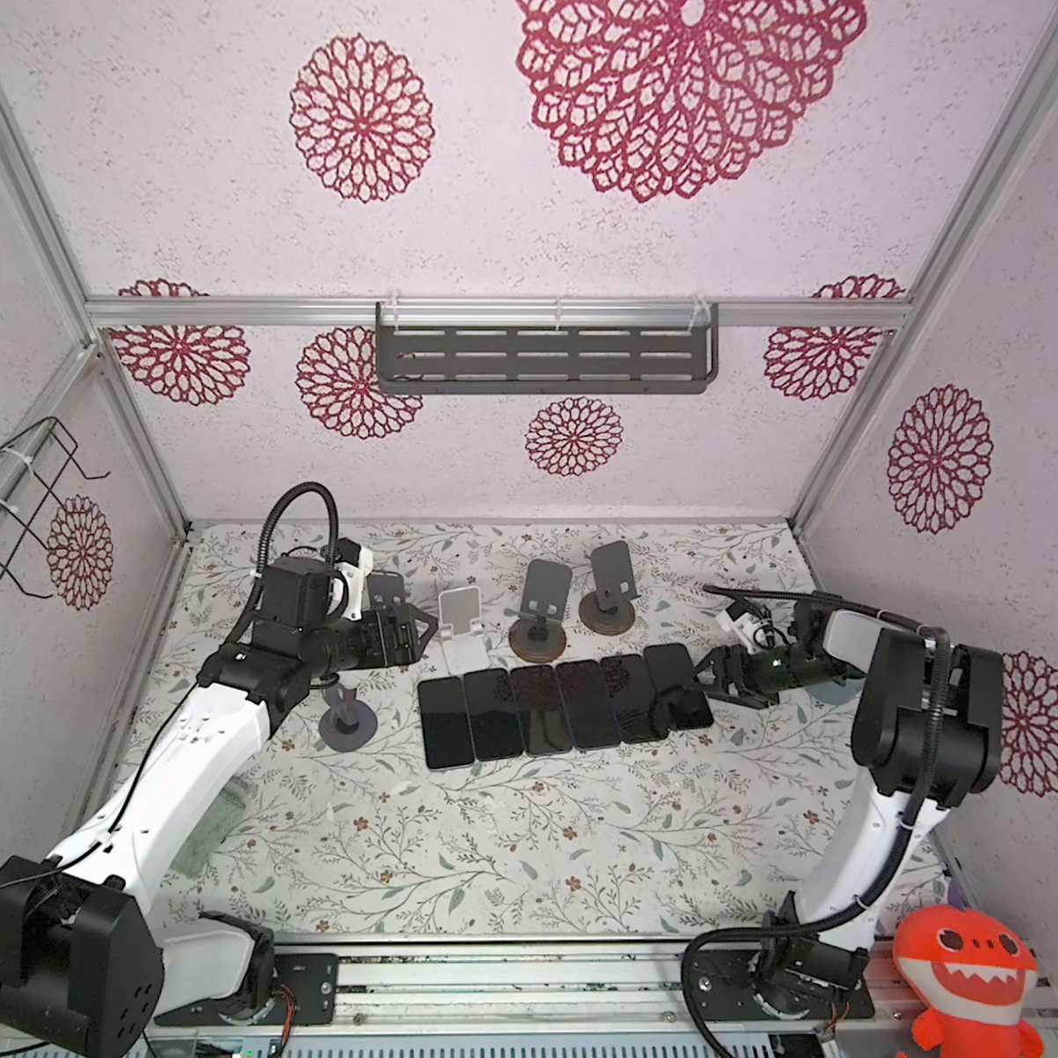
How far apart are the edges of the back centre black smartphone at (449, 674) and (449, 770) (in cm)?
15.4
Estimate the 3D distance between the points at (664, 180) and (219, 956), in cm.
100.8
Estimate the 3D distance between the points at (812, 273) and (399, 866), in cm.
99.0
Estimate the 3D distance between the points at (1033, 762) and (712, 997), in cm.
47.6
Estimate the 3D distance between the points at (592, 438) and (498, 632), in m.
0.382
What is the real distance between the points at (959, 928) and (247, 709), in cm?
79.9
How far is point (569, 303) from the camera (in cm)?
94.1
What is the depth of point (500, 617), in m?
1.104
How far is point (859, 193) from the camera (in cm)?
84.6
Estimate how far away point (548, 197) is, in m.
0.851
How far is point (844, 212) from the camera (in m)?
0.868
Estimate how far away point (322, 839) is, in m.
0.867
